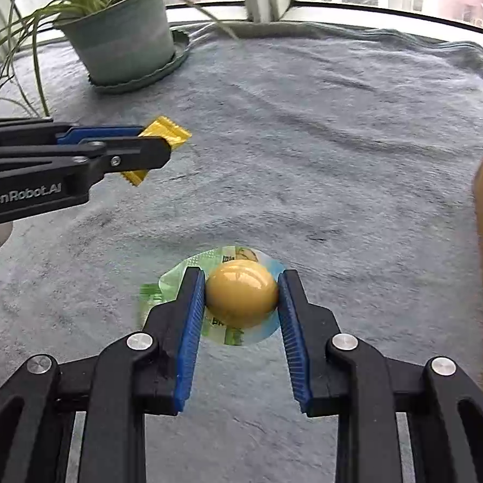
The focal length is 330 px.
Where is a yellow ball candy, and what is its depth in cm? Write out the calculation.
Pixel: (239, 288)
Edge pixels: (241, 259), (241, 328)
Size in pixels = 328 - 259 = 69 px
Actual size ~ 2.5 cm
Depth = focal length * actual size / size in pixels = 330 * 2.5 / 69 = 12.0 cm
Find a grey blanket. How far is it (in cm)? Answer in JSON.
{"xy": [336, 149], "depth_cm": 26.9}
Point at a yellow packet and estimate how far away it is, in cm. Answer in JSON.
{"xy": [179, 134], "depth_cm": 20.8}
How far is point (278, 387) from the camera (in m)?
0.17
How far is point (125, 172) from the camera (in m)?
0.19
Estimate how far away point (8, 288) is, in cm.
24.2
